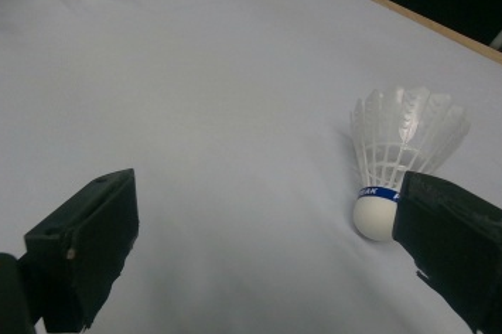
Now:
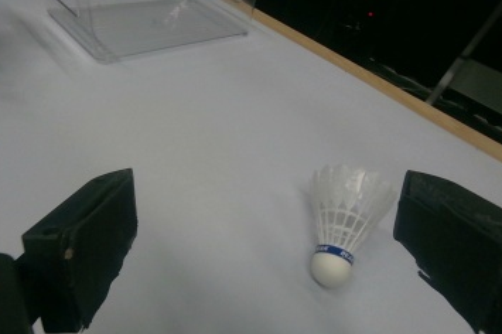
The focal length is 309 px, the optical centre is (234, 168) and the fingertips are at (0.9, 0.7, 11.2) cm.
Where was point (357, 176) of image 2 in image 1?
[416, 99]
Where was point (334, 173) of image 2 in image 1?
[384, 98]
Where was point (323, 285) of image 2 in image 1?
[368, 237]
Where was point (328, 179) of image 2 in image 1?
[377, 106]
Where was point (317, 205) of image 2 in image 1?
[361, 141]
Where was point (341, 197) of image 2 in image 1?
[394, 127]
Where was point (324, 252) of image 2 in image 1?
[371, 196]
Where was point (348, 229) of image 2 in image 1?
[404, 167]
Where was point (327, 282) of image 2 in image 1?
[374, 233]
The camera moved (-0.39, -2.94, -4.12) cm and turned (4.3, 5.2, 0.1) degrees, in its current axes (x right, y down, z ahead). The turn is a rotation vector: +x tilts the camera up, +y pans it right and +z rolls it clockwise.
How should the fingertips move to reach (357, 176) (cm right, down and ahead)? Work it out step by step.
Match in image 1: (416, 99)
Lens distortion: small
With the camera's turn undone = (416, 99) rotated by (-4.3, -5.2, -0.1) degrees = (378, 125)
Shift in y = 125 − 176 = -51 px
Pixels from centre = 125 − 168 = -43 px
Depth = (focal length × move down − pixels from centre × move ahead) ÷ shift = (309 × (-2.94) − (-43) × (-4.12)) ÷ (-51) = (-908.46 − 177.16) ÷ (-51) = -1085.62 ÷ (-51) = 21.3 cm
Right of the camera = (x − centre x) × depth ÷ focal length = (357 − 234) × 21.3 ÷ 309 = 8.5 cm
Down from the camera = (y − centre y) × depth ÷ focal length = (176 − 168) × 21.3 ÷ 309 = 0.6 cm
From the fingertips = (right, down, depth) − fingertips = (8.5, 0.6, 21.3) − (0.9, 0.7, 11.2) = (7.6, -0.1, 10.1) cm
Would closing now pinch that exact spot? no
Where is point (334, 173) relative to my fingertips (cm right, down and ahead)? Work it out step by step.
Match in image 1: (384, 98)
Lens distortion: small
With the camera's turn undone = (384, 98) rotated by (-4.3, -5.2, -0.1) degrees = (349, 124)
Shift in y = 124 − 173 = -49 px
Pixels from centre = 124 − 168 = -44 px
Depth = (focal length × move down − pixels from centre × move ahead) ÷ shift = (309 × (-2.94) − (-44) × (-4.12)) ÷ (-49) = (-908.46 − 181.28) ÷ (-49) = -1089.74 ÷ (-49) = 22.2 cm
Right of the camera = (x − centre x) × depth ÷ focal length = (334 − 234) × 22.2 ÷ 309 = 7.2 cm
Down from the camera = (y − centre y) × depth ÷ focal length = (173 − 168) × 22.2 ÷ 309 = 0.4 cm
From the fingertips = (right, down, depth) − fingertips = (7.2, 0.4, 22.2) − (0.9, 0.7, 11.2) = (6.3, -0.3, 11.0) cm
Would closing now pinch that exact spot? no
